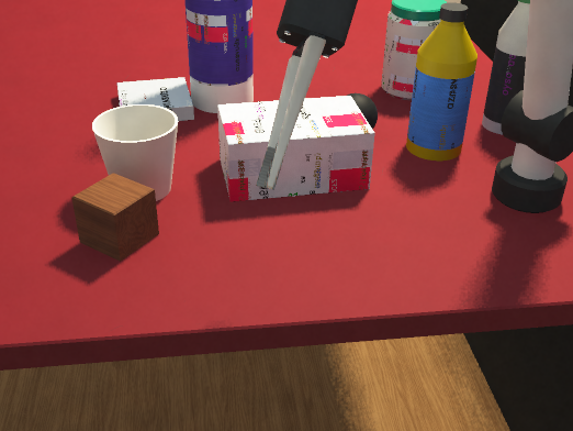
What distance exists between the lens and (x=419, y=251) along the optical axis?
0.72m

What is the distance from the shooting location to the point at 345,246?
0.73 metres

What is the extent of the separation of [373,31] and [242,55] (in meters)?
0.40

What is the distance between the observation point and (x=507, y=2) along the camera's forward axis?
1.60 m

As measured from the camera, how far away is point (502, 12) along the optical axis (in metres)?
1.63

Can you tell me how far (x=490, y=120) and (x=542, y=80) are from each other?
0.23 metres

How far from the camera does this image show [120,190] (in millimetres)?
703

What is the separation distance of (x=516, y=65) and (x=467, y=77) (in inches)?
4.00

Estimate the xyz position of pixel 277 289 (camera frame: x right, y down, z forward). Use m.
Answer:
(-0.009, 0.069, 0.669)

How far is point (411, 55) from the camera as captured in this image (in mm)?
980

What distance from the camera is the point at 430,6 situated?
37.97 inches

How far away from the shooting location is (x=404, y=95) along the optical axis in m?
1.01

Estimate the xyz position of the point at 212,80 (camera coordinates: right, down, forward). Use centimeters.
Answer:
(-9.9, -17.9, 95.3)

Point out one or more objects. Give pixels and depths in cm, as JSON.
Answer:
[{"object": "block", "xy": [115, 216], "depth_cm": 67.1}, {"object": "cup", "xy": [138, 155], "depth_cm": 74.2}, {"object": "box", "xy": [159, 95], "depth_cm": 97.5}]

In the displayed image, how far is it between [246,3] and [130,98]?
0.662ft
